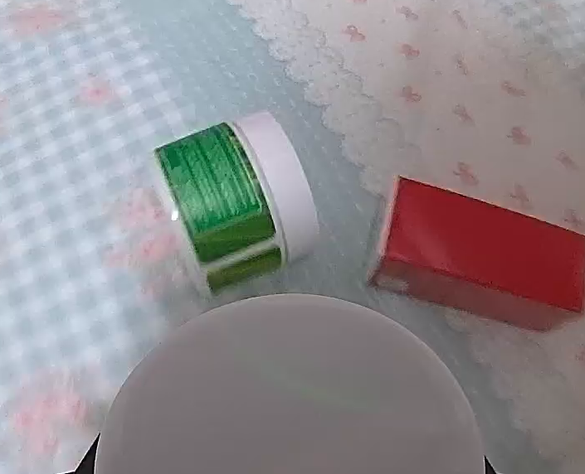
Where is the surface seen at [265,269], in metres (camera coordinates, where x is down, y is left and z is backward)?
(0.015, 0.012, -0.225)

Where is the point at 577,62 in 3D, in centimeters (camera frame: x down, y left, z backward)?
(-14.4, -22.2, -34.1)

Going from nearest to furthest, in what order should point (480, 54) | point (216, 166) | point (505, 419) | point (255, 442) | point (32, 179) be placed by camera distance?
1. point (255, 442)
2. point (216, 166)
3. point (505, 419)
4. point (32, 179)
5. point (480, 54)

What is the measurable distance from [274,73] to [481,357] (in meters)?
0.22

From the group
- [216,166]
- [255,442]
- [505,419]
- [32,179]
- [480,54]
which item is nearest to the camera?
[255,442]

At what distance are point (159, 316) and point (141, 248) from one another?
0.136 ft

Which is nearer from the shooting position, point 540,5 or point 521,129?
point 521,129

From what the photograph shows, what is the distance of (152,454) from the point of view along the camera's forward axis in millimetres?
82

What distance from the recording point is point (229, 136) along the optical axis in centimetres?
21.2

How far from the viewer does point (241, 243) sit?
0.21m

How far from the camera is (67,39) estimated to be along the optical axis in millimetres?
341

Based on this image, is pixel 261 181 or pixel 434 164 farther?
pixel 434 164

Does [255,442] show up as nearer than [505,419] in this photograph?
Yes

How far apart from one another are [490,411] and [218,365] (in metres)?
0.21

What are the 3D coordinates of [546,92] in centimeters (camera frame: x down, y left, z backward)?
(-11.0, -18.3, -32.7)

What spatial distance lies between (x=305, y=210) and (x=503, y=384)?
143 mm

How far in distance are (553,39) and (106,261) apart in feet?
1.20

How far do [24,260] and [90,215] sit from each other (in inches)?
1.87

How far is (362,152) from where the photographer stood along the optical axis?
30.6cm

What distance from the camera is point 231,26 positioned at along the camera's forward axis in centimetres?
34.7

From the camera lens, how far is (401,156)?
0.30 metres

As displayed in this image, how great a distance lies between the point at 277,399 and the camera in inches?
3.36

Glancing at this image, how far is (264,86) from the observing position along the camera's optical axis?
0.33 meters
